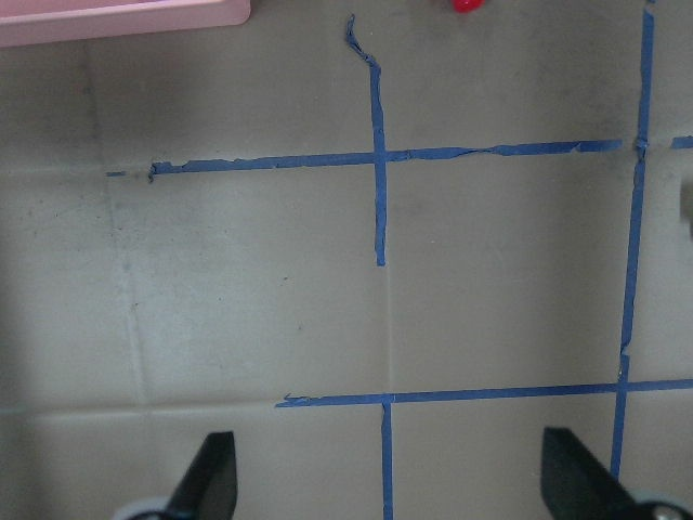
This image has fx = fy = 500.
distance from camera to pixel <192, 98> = 44.6 cm.
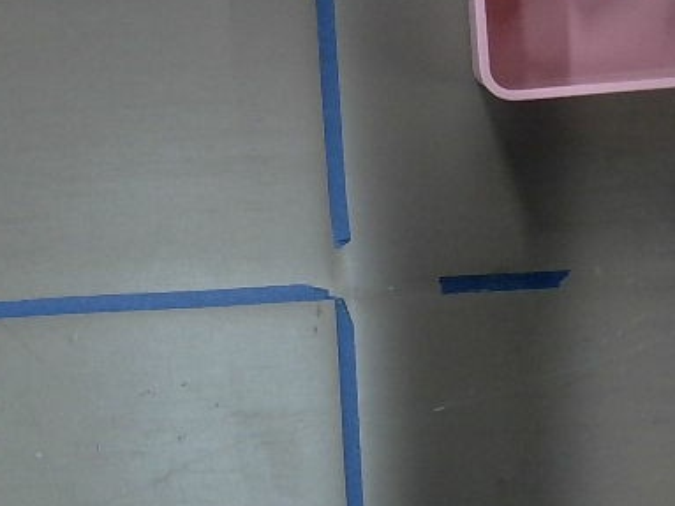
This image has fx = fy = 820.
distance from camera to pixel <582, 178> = 45.3 cm.
